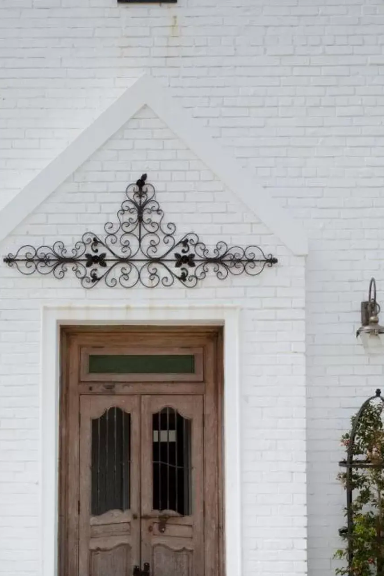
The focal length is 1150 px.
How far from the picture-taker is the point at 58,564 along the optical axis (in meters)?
9.81

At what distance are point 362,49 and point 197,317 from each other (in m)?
2.98

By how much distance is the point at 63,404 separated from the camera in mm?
10026

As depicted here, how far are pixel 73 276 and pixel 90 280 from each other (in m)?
0.14

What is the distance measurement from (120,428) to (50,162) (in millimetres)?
2392

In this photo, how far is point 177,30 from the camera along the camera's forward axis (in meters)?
10.6

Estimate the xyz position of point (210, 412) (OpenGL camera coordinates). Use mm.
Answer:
(164, -1093, -10119)

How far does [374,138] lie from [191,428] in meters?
3.07

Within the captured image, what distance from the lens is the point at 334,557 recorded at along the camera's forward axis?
966cm

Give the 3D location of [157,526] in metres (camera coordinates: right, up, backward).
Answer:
(-0.30, -2.09, -10.00)

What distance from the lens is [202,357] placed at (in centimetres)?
1018

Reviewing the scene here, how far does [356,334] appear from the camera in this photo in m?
10.1

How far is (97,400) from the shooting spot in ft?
33.1

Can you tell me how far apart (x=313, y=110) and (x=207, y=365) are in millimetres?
2490

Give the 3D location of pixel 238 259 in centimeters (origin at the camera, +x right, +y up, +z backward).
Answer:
(38, 23, -951)

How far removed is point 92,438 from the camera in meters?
10.1

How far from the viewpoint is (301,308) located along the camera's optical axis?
31.2 ft
